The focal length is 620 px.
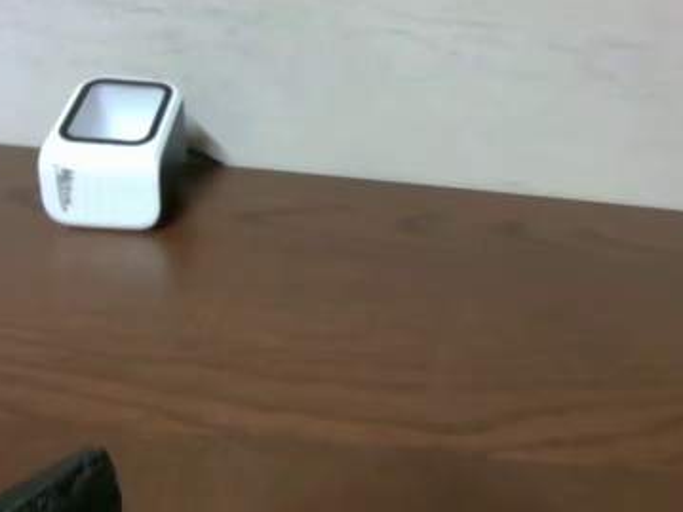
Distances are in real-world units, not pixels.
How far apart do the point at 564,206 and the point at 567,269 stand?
128 mm

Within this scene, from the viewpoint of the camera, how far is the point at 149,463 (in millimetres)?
306

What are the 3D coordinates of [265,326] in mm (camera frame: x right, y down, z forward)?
(-47, 45, 404)

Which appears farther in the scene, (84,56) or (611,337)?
(84,56)

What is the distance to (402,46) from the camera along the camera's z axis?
55.4 centimetres

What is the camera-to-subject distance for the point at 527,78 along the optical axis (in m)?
0.55

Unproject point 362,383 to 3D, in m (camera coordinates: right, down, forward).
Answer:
(0.013, 0.074, 0.358)

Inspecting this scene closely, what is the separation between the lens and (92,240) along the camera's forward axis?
0.49m

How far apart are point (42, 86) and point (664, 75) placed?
0.57 metres

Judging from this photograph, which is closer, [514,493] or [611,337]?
[514,493]

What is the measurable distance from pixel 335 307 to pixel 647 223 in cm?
33.3

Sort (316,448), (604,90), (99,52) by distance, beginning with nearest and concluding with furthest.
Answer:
(316,448) → (604,90) → (99,52)

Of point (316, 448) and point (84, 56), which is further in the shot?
point (84, 56)

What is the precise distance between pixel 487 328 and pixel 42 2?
0.48m

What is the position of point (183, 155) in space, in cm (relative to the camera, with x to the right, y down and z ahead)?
(-13.8, -9.0, 57.8)

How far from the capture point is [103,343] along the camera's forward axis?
0.39 m

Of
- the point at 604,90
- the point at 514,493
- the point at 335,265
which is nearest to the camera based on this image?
the point at 514,493

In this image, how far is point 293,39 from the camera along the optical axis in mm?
564

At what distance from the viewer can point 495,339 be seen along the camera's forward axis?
39.7cm

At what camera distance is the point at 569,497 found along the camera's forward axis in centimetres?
28.7

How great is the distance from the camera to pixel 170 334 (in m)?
0.39

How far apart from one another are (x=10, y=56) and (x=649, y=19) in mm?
575

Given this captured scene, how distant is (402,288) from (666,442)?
203mm
